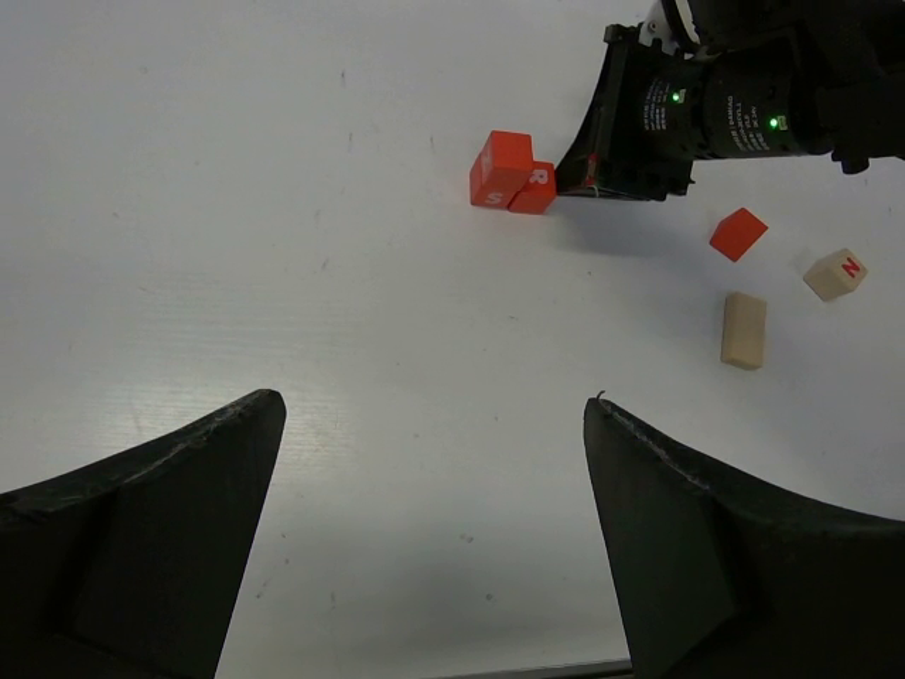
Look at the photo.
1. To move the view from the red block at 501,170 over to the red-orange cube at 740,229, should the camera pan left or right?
Right.
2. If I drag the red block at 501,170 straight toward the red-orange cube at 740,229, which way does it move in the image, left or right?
Right.
